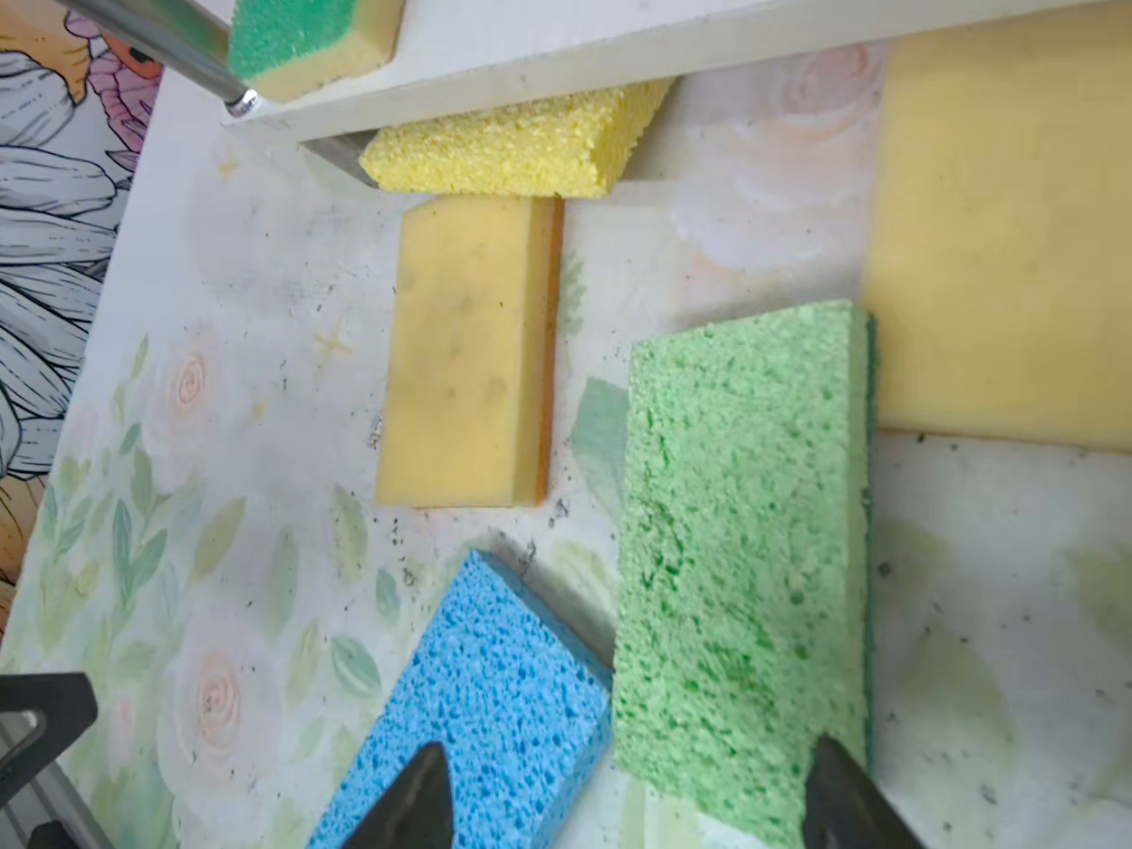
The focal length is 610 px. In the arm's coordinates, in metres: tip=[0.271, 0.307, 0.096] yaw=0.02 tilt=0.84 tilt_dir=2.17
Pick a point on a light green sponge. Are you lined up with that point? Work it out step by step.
Light green sponge: pixel (744, 554)
Going straight down, the gripper lands at: (749, 700)
Error right in the picture ≈ 0.001 m
Error up in the picture ≈ 0.031 m
Picture right, in the arm's axes = (cos(yaw), sin(yaw)) = (cos(0.02), sin(0.02)) = (1.000, 0.020)
Picture up, in the arm's axes = (-sin(yaw), cos(yaw)) = (-0.020, 1.000)
Move = error right × picture right + error up × picture up = 0.001 × (1.000, 0.020) + 0.031 × (-0.020, 1.000) = (0.000, 0.031) m
Target = tip + move = (0.271, 0.307) + (0.000, 0.031) = (0.271, 0.338) m
Length of the move = √(0.000² + 0.031²) = 0.031 m
Lined up (within 0.02 m)? 0.031 ≥ 0.02, so no
